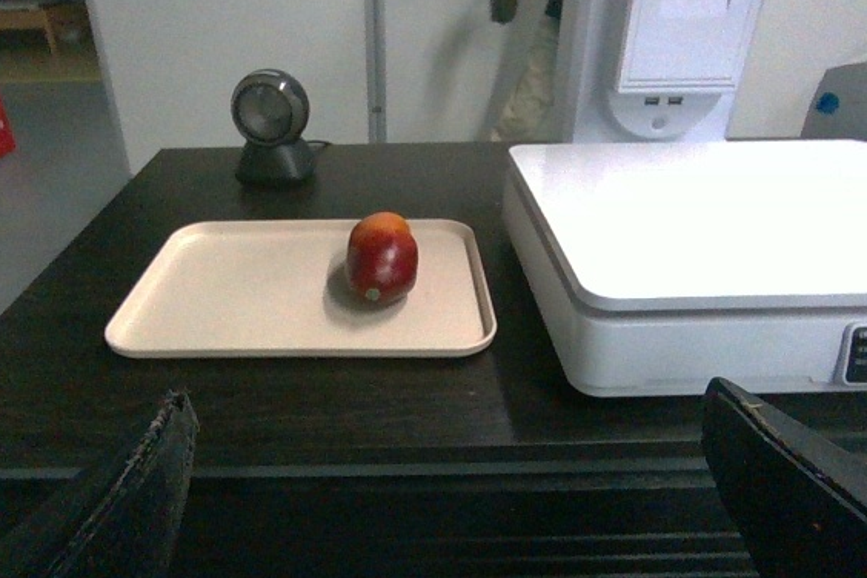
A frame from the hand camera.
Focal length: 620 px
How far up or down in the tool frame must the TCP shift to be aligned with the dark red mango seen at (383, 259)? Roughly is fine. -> 168 mm down
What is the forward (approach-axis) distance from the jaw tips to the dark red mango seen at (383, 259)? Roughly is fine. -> 360 mm
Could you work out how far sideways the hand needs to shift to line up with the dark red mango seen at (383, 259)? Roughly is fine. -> 13 mm to the left
